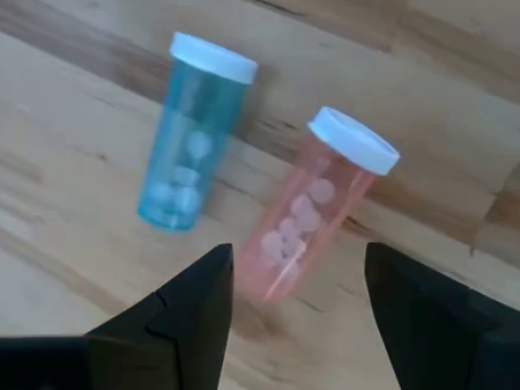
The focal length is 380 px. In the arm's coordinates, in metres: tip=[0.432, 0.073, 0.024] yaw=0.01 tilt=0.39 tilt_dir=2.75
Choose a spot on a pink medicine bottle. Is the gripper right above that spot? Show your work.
Pink medicine bottle: at (287, 249)
Where the gripper would land: (325, 231)
Offset right in the picture ≈ -0.014 m
Offset up in the picture ≈ -0.008 m
Picture right, in the arm's axes = (cos(yaw), sin(yaw)) = (cos(0.01), sin(0.01)) = (1.000, 0.010)
Picture up, in the arm's axes = (-sin(yaw), cos(yaw)) = (-0.010, 1.000)
Move = offset right × picture right + offset up × picture up = -0.014 × (1.000, 0.010) + (-0.008) × (-0.010, 1.000) = (-0.014, -0.008) m
Goal = tip + move = (0.432, 0.073) + (-0.014, -0.008) = (0.418, 0.065) m
Distance to move = √((-0.014)² + (-0.008)²) = 0.016 m
Lined up (within 0.02 m)? 0.016 < 0.02, so yes
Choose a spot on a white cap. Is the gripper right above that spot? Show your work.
White cap: at (207, 56)
Where the gripper would land: (325, 231)
Offset right in the picture ≈ -0.035 m
Offset up in the picture ≈ 0.058 m
Picture right, in the arm's axes = (cos(yaw), sin(yaw)) = (cos(0.01), sin(0.01)) = (1.000, 0.010)
Picture up, in the arm's axes = (-sin(yaw), cos(yaw)) = (-0.010, 1.000)
Move = offset right × picture right + offset up × picture up = -0.035 × (1.000, 0.010) + 0.058 × (-0.010, 1.000) = (-0.036, 0.058) m
Goal = tip + move = (0.432, 0.073) + (-0.036, 0.058) = (0.396, 0.131) m
Distance to move = √((-0.036)² + 0.058²) = 0.068 m
Lined up (within 0.02 m)? 0.068 ≥ 0.02, so no
